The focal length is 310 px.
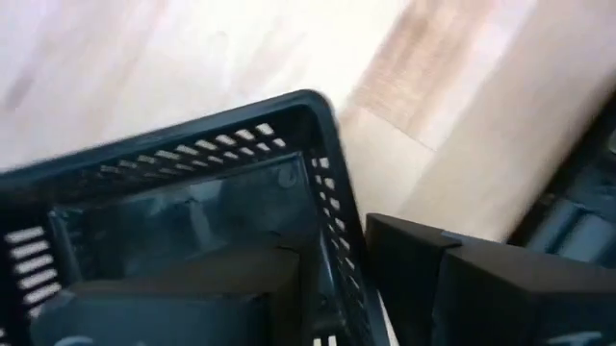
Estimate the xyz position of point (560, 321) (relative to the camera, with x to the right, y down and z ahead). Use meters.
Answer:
(0.029, 0.017, 0.036)

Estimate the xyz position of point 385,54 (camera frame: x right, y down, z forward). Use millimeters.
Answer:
(37, -60, 152)

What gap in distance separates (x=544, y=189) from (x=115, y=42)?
229 millimetres

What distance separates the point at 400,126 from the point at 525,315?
12.7cm

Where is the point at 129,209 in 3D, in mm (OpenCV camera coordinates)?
(-89, 16, 151)

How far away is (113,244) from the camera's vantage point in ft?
0.502

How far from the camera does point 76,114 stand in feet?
0.519

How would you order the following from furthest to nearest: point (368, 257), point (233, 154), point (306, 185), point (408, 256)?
1. point (306, 185)
2. point (233, 154)
3. point (368, 257)
4. point (408, 256)

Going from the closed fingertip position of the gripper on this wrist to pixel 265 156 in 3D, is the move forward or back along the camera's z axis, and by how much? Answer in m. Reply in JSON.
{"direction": "forward", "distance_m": 0.031}

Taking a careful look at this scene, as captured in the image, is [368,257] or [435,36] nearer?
[368,257]

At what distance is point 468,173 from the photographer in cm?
15.6

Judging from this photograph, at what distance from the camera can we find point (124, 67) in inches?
6.13

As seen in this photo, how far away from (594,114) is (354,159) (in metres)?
0.119

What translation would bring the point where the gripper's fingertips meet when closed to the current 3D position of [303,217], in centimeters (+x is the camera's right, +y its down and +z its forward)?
(-1.3, 0.1, 4.1)

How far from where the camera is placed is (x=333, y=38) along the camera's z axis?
0.497 ft

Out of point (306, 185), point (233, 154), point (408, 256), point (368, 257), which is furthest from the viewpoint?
point (306, 185)

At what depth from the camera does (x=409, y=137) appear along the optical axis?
155 mm

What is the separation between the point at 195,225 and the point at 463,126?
141mm

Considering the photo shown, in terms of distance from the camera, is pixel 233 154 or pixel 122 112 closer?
pixel 233 154

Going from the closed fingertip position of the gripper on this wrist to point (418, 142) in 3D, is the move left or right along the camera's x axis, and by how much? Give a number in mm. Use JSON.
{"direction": "right", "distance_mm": 44}

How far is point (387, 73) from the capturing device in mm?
152

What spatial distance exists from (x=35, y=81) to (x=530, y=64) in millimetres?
248

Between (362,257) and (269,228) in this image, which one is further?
(269,228)

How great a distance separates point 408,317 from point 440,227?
0.103 m

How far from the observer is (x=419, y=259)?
0.065m

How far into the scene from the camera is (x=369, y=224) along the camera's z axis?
9.5 cm

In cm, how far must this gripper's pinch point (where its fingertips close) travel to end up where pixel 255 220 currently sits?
5.6
